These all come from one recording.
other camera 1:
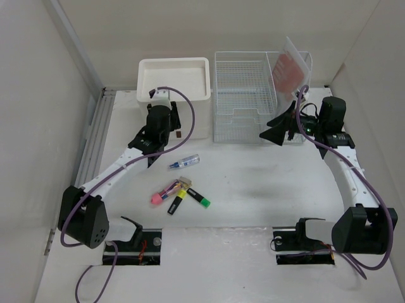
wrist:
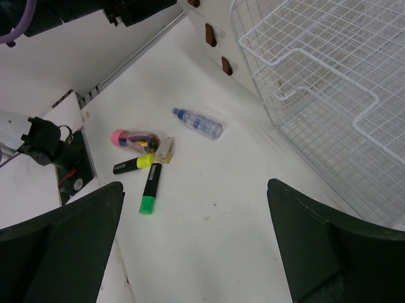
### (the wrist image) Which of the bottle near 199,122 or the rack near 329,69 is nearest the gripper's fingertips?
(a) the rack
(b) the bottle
(a) the rack

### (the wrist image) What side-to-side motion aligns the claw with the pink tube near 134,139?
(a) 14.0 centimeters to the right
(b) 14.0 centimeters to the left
(b) 14.0 centimeters to the left

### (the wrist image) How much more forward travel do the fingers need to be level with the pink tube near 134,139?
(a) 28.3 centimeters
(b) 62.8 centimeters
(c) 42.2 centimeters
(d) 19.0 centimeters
(a) 28.3 centimeters

